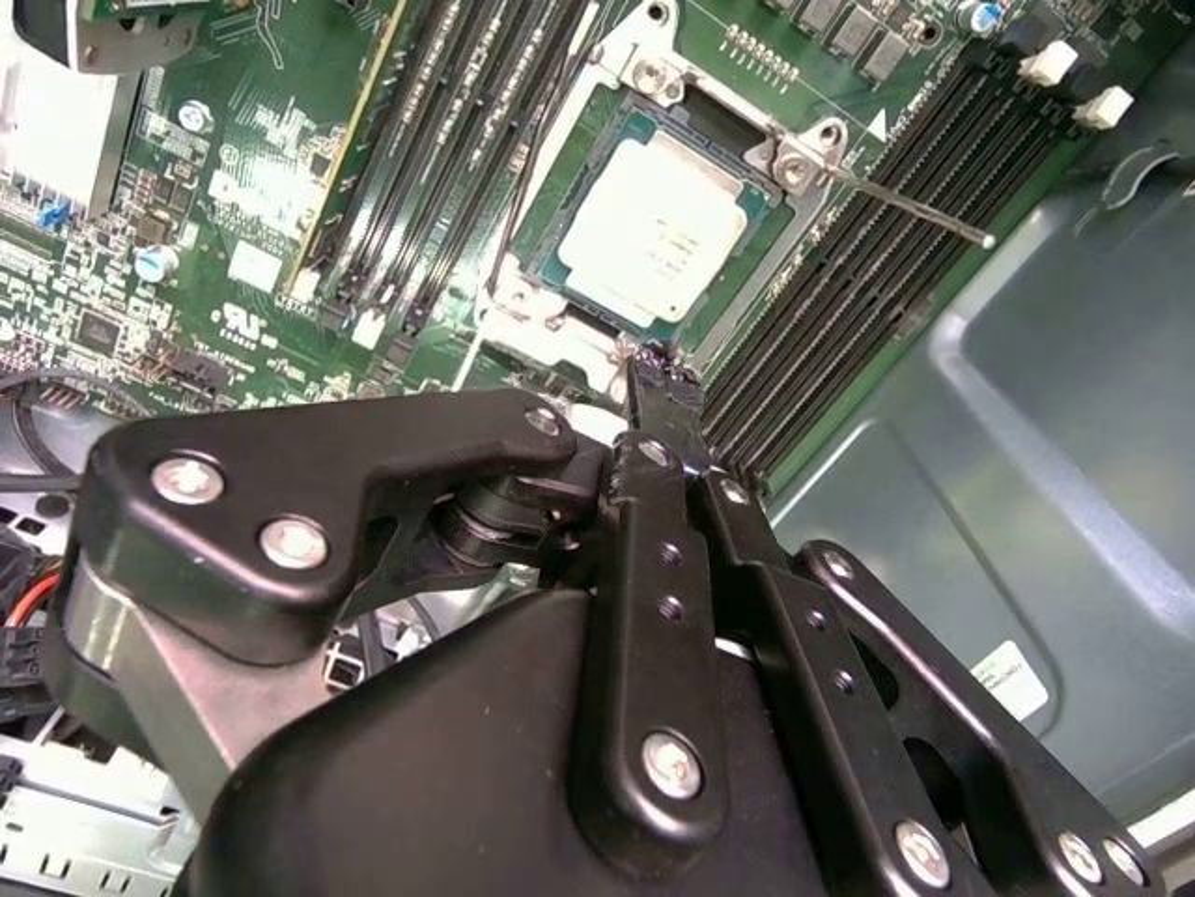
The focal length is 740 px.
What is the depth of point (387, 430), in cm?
9.2
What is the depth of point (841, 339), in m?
0.229
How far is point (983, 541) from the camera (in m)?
0.178
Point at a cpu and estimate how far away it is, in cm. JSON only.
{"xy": [654, 232], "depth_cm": 20.5}
